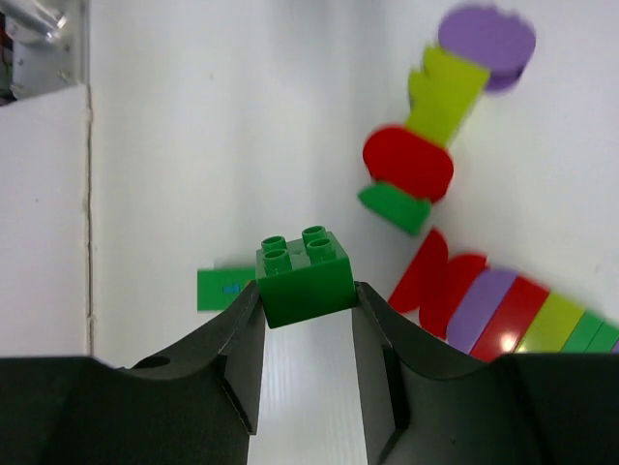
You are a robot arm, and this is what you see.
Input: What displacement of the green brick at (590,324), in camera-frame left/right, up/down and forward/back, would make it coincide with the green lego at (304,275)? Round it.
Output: 0.16 m left, 0.04 m up and 0.08 m back.
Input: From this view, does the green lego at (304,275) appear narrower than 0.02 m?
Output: No.
